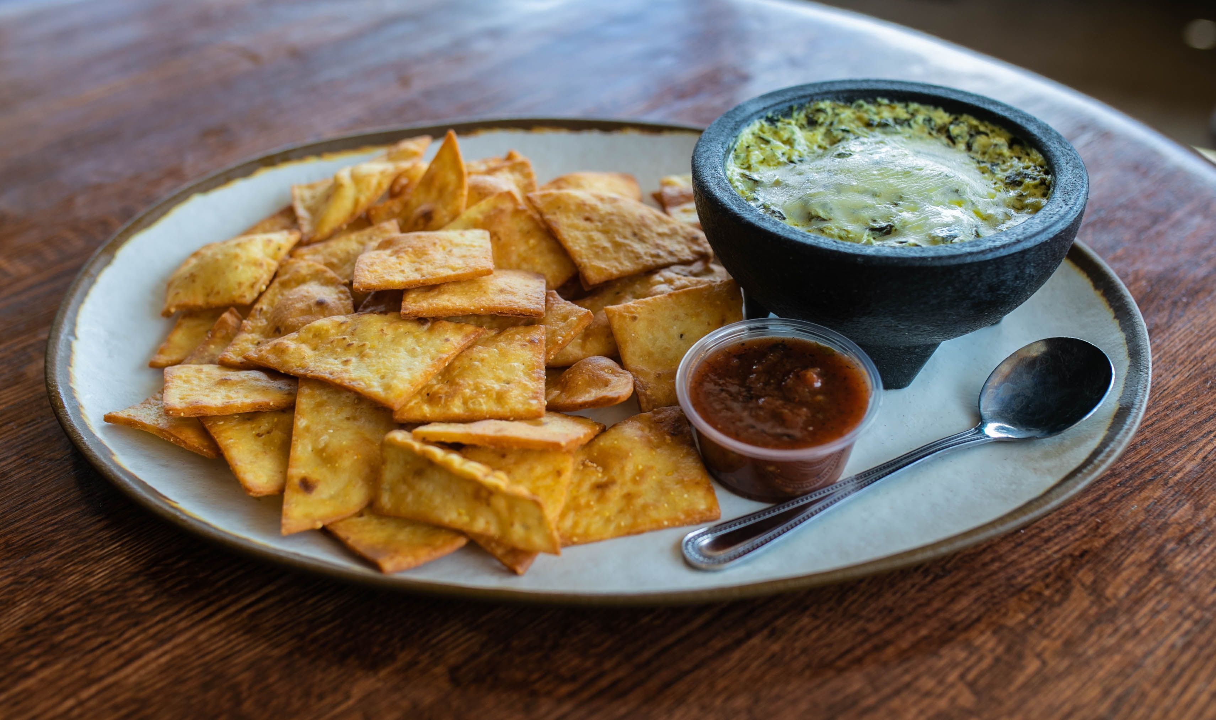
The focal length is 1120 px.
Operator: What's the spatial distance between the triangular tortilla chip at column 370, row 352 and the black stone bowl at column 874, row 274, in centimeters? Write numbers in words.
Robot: sixteen centimetres
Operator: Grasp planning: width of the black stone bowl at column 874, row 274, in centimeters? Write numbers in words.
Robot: eleven centimetres
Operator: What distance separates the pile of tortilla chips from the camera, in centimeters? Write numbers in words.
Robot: thirty-six centimetres
